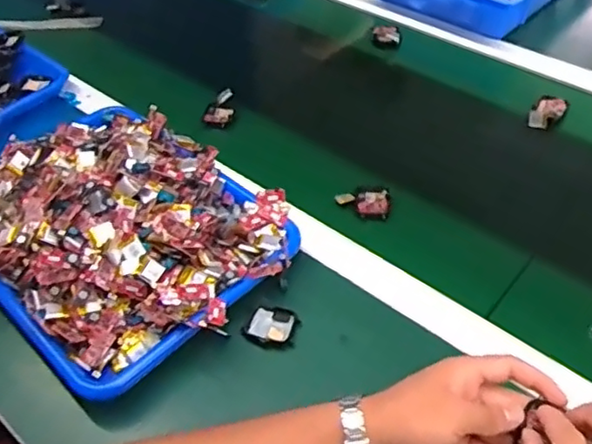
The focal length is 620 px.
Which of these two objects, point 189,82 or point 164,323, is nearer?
point 164,323

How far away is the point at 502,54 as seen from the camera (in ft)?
2.799

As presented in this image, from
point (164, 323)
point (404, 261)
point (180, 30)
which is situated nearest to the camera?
point (164, 323)

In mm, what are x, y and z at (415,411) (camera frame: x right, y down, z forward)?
(82, 130, 428)

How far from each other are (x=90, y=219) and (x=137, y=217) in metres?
0.042

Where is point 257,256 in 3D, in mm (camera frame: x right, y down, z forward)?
(-36, 32, 579)

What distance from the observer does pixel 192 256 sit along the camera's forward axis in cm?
55.3

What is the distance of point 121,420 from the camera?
1.685ft

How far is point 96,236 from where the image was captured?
54.7 centimetres

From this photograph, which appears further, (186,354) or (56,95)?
(56,95)

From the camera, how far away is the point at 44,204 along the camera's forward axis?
565 mm

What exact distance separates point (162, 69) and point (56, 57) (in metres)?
0.143

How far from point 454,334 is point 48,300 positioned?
36.8 centimetres

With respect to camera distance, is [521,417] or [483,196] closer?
[521,417]

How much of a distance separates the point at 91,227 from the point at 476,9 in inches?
23.45

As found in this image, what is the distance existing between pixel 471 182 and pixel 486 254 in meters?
0.208

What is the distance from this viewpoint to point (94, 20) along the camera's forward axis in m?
0.939

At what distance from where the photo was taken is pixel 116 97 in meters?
0.815

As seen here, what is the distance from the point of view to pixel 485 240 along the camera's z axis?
0.610 metres

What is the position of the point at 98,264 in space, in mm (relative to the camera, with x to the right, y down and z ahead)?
(-172, 37, 539)

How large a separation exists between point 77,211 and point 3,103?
1.046 ft

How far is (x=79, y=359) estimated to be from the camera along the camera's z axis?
20.00 inches

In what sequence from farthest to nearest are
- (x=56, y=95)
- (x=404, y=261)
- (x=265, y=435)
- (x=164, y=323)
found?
(x=56, y=95) > (x=404, y=261) > (x=164, y=323) > (x=265, y=435)
